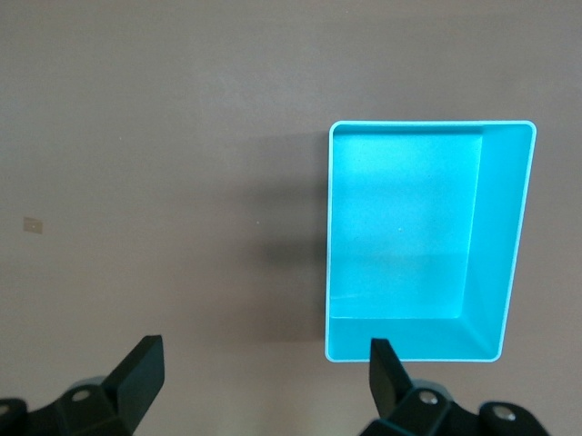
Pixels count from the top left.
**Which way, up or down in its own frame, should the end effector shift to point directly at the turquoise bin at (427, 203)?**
Move up.

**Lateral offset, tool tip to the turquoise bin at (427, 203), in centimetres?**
22 centimetres right or so.

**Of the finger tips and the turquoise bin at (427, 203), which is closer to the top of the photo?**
The turquoise bin at (427, 203) is nearer the top of the photo than the finger tips.

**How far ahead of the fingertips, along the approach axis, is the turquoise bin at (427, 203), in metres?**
0.37 metres in the pointing direction.

